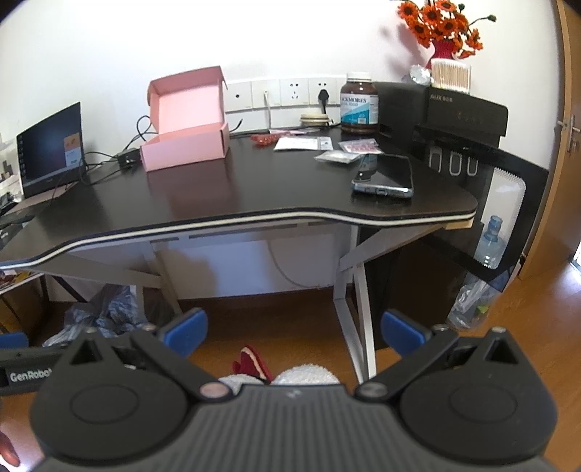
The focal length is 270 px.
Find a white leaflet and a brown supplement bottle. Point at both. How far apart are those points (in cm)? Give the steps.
White leaflet: pixel (303, 143), depth: about 53.1 cm
Brown supplement bottle: pixel (359, 103), depth: about 57.2 cm
Difference across the image: about 19.3 cm
Depth difference = 57.2 - 53.1 = 4.1 cm
Total distance = sqrt(difference across the image^2 + depth difference^2) = sqrt(19.3^2 + 4.1^2) = 19.7 cm
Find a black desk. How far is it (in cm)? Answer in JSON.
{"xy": [217, 189], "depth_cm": 35.6}
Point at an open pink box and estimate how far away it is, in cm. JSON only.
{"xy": [185, 143], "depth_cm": 46.6}
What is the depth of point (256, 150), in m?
0.526
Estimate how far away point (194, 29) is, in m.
0.568
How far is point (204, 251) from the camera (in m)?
1.002
